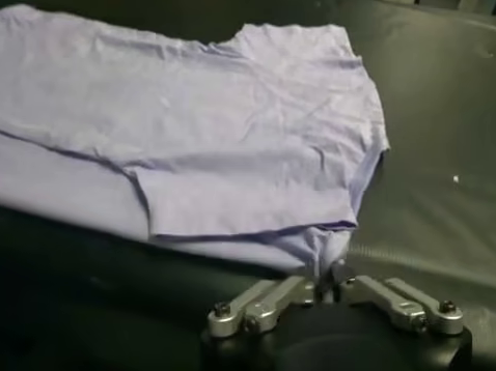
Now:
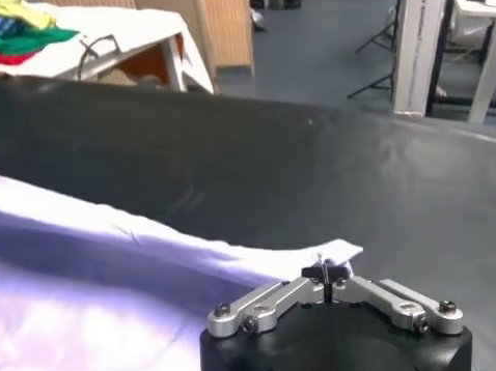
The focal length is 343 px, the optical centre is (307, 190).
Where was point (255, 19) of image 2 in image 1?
out of view
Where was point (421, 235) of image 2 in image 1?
[422, 85]
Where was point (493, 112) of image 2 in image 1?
hidden
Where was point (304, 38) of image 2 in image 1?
out of view
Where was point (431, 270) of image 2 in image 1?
[430, 107]
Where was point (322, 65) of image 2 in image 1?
out of view
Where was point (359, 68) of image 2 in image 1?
out of view
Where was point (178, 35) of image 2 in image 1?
out of view
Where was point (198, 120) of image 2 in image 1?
out of view
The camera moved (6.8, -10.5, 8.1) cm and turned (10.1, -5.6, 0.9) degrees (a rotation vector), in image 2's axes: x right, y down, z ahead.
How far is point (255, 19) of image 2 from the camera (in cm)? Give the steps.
In image 1: out of view, so can't triangulate
Depth by eye ≈ 385.2 cm
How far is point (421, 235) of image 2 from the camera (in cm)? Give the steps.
In image 1: (422, 85)
Lens distortion: small
Without the rotation = (422, 85) rotated by (-10.1, 5.6, -0.9) degrees = (454, 144)
Parallax in y = 144 − 235 = -91 px
Pixels from centre = 144 − 190 = -46 px
Depth = (focal length × move down − pixels from centre × move ahead) / parallax = (343 × (-10.5) − (-46) × 8.1) / (-91) = (-3601.5 − (-372.6)) / (-91) = -3228.9 / (-91) = 35.5 cm
